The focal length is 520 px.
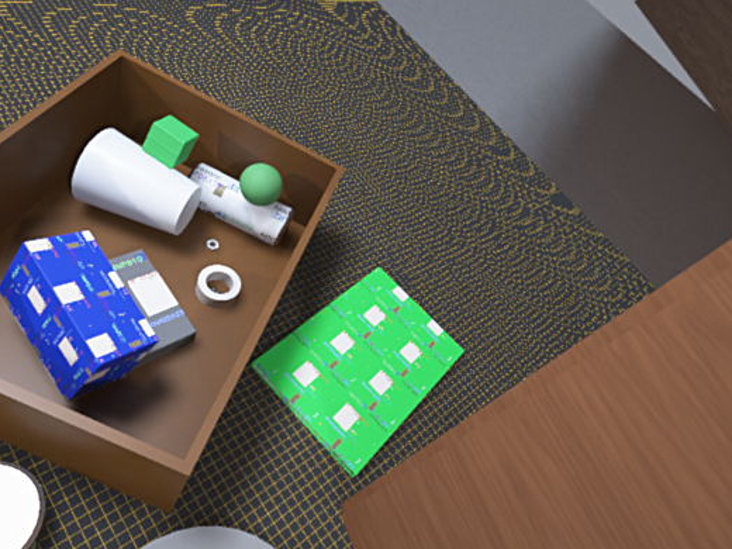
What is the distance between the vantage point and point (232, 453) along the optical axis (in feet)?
1.701

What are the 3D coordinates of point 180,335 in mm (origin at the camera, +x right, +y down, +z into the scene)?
(-192, 63, 540)

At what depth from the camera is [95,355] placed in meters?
0.422

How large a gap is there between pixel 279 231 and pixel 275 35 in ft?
1.706

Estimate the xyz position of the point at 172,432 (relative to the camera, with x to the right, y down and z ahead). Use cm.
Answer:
(-18.7, 15.3, 50.4)

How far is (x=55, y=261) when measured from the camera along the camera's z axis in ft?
1.452

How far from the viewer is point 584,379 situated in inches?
10.65

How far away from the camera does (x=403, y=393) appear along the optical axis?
24.66 inches

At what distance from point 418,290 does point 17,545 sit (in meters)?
0.523

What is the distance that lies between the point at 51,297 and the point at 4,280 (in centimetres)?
6.9

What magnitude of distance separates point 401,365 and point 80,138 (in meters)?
0.469

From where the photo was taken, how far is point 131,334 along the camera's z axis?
1.490 feet

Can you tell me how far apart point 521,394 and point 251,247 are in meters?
0.444

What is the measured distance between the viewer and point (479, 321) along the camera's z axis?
29.93 inches

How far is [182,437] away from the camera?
0.506m

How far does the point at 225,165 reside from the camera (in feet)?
2.244

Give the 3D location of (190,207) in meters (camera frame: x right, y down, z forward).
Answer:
(-0.205, -0.078, 0.608)

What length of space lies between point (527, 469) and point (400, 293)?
16.41 inches
